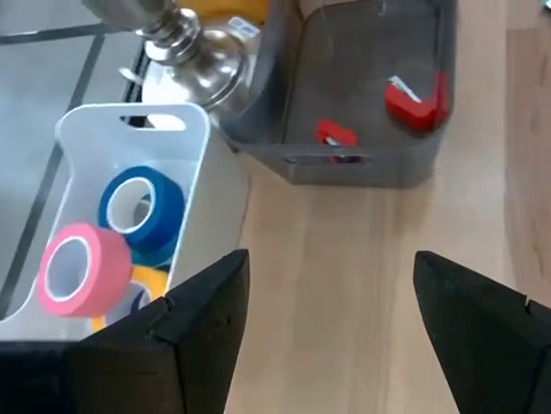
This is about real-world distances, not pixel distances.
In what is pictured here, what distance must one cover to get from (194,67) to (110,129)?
0.273 feet

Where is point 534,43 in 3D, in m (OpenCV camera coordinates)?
(0.193, -0.122, 0.263)

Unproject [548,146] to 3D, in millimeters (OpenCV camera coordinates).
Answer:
(184, -41, 237)

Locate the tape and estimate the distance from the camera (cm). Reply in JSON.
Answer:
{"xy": [80, 267], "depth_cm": 25.8}

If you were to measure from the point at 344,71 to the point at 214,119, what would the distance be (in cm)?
11.7

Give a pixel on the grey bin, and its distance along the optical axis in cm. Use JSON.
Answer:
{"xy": [362, 167], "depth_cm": 23.2}

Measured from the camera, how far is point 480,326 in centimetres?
7.0

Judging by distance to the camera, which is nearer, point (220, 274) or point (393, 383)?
point (220, 274)

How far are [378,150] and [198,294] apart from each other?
0.488ft

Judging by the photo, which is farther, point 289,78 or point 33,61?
point 33,61

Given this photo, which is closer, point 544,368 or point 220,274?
point 544,368

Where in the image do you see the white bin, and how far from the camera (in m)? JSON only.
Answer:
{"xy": [189, 150], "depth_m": 0.315}

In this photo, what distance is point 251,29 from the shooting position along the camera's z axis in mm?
323

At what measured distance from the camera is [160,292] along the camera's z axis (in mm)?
249

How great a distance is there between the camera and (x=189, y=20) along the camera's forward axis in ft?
0.909

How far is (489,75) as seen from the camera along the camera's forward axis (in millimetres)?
268

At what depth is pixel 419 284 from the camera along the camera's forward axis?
10.0cm

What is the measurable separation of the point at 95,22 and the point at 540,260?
7.450 ft

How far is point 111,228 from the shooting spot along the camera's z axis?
0.922 ft

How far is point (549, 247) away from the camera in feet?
0.716
